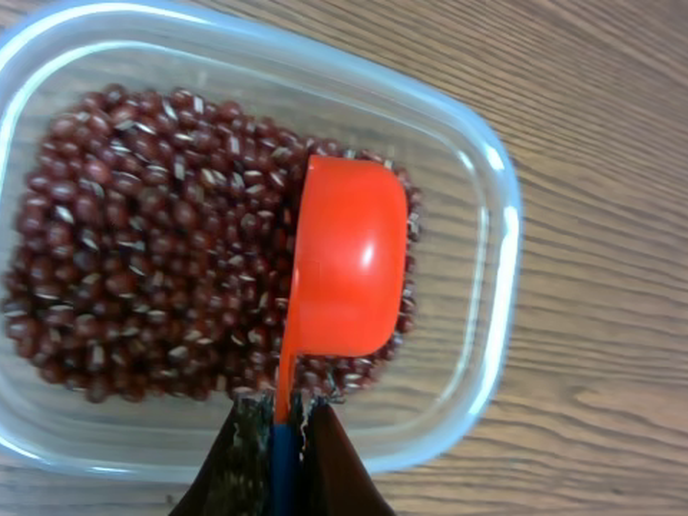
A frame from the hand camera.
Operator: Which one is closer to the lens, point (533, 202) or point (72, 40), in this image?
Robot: Point (72, 40) is the nearer one.
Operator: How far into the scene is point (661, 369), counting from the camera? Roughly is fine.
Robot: Close to 0.32 m.
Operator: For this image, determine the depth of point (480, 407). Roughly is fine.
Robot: Estimated at 0.15 m.
